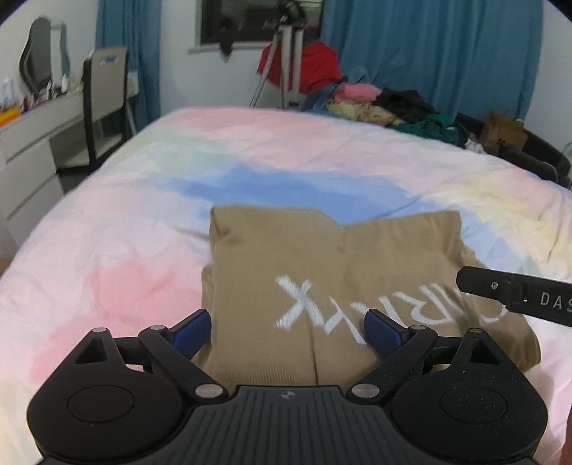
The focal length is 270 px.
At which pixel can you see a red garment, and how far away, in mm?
(304,68), 1066 mm

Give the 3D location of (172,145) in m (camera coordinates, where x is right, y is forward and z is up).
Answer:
(-0.198, 0.401, 0.172)

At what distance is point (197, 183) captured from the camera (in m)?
0.323

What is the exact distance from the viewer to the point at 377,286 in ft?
0.605

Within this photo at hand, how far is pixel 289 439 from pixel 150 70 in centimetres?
194.5

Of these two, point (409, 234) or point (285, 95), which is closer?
point (409, 234)

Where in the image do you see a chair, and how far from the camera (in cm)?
[107,104], 92.3 cm

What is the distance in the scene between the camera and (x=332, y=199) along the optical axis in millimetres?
324

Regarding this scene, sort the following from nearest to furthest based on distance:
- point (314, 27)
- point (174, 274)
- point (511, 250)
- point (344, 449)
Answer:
point (344, 449) → point (174, 274) → point (511, 250) → point (314, 27)

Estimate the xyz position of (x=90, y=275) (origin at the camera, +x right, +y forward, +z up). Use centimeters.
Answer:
(-18.3, 19.4, -2.8)

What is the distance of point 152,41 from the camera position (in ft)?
3.753

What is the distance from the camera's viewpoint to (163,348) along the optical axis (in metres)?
0.076

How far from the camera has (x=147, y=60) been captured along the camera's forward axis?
4.017 ft

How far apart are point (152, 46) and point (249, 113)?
4.611 ft

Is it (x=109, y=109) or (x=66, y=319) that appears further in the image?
(x=109, y=109)

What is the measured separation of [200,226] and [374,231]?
0.565ft

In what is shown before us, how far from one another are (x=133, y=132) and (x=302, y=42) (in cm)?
119.3

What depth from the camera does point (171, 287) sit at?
202 millimetres

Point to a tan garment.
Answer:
[304,265]

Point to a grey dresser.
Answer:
(32, 150)

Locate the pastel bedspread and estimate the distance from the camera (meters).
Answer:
(143, 222), 0.255 meters

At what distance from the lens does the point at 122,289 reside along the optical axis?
0.625 feet
